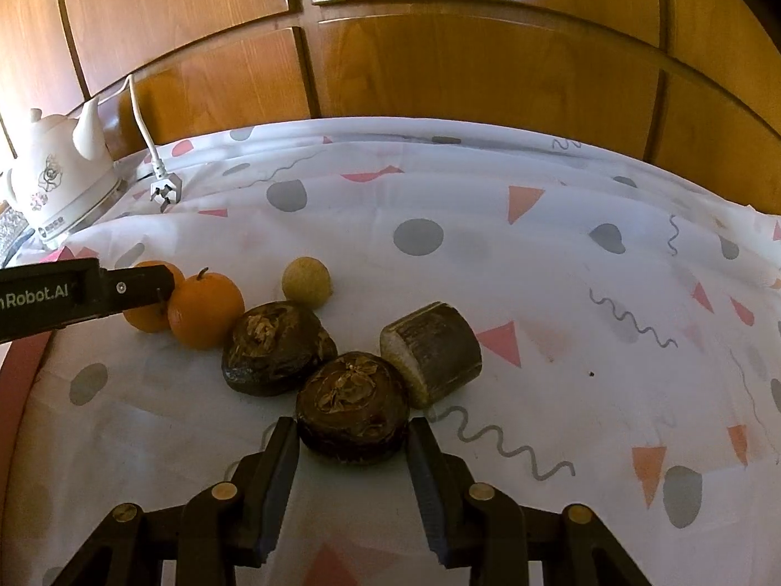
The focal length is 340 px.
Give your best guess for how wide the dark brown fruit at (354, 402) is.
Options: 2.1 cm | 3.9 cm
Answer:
3.9 cm
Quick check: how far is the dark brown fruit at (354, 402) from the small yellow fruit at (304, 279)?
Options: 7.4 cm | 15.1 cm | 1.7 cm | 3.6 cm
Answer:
7.4 cm
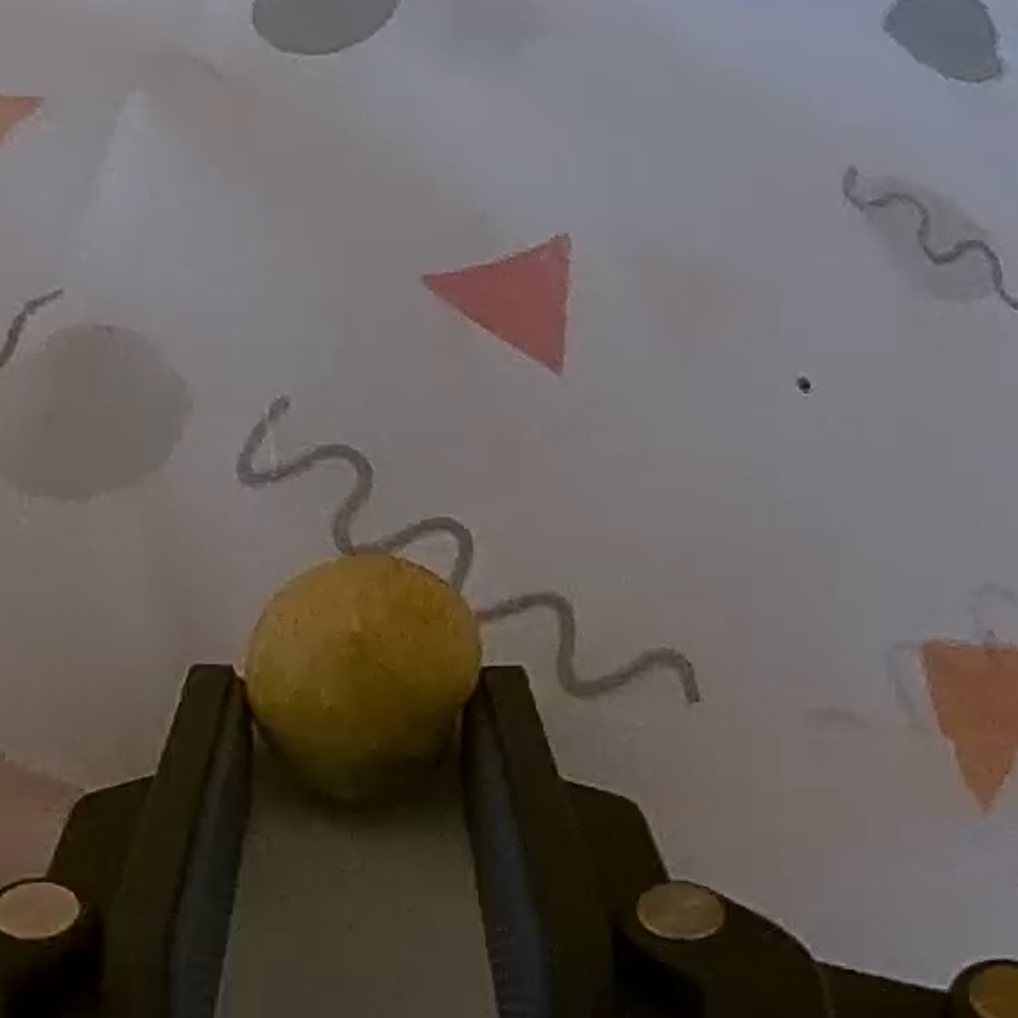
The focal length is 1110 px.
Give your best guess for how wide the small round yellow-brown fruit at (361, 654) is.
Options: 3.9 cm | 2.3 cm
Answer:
2.3 cm
